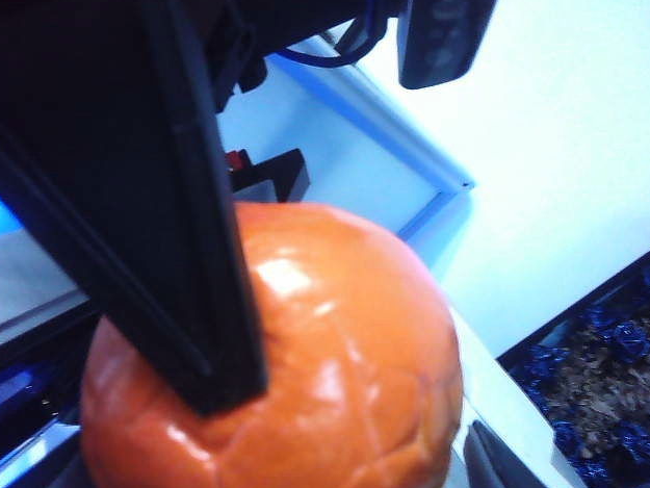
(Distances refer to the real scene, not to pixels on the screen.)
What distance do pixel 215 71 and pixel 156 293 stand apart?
0.075 metres

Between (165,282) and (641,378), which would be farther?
(641,378)

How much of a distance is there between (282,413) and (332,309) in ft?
0.056

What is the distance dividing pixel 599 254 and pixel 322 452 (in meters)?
0.768

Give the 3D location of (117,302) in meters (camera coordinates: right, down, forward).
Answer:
(-0.029, 0.008, 0.066)

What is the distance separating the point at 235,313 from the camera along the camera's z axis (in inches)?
2.65

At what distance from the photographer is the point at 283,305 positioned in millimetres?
74

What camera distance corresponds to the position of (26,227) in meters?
0.066

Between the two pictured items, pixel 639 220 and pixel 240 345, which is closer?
pixel 240 345

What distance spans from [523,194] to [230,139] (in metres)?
0.514

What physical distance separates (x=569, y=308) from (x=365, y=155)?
333 mm

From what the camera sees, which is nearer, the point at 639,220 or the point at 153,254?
the point at 153,254

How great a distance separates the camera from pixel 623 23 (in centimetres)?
76.3

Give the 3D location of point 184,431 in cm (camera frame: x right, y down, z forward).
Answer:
(-2.1, 2.8, 7.1)

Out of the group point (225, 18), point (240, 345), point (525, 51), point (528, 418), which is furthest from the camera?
point (525, 51)

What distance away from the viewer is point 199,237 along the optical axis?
67 mm

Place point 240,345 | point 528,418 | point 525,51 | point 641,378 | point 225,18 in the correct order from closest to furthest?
point 240,345
point 225,18
point 528,418
point 641,378
point 525,51

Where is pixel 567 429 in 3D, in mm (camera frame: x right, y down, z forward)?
(291, 222, 568)

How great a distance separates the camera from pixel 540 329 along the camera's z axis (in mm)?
611

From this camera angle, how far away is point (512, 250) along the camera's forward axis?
79.0cm

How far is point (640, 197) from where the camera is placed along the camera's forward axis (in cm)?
70.0

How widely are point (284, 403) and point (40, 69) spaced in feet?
0.198

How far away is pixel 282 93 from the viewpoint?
1.717ft
